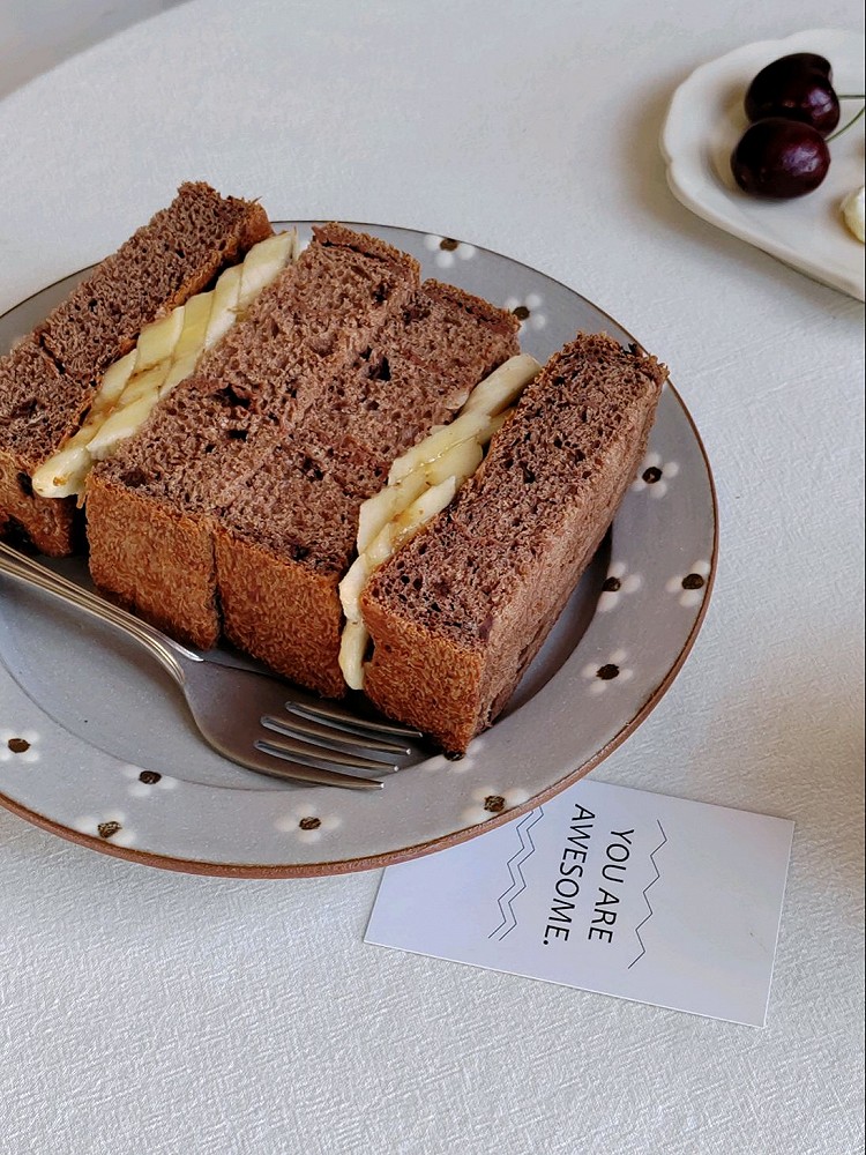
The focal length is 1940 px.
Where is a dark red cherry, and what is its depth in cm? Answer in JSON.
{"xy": [779, 159], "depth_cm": 52.7}
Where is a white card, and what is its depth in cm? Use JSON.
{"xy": [607, 901], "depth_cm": 41.2}
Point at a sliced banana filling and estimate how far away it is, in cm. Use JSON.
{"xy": [423, 494], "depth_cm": 42.6}
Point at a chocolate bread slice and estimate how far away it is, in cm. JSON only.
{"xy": [232, 426], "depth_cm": 43.8}
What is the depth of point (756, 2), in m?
0.623
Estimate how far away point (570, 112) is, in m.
0.584
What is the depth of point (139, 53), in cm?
59.5
